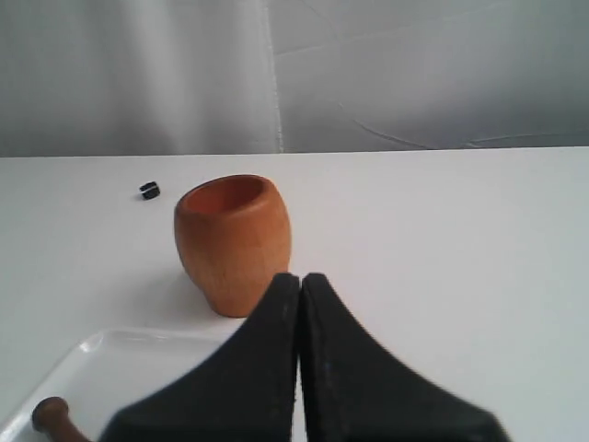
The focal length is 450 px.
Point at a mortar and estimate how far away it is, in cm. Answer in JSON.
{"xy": [233, 241], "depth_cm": 37.9}
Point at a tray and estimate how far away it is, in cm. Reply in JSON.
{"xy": [111, 368], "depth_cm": 39.3}
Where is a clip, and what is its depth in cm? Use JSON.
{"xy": [150, 191], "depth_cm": 68.8}
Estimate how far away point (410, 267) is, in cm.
45.3
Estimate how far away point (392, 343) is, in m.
0.371
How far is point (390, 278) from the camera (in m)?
0.443
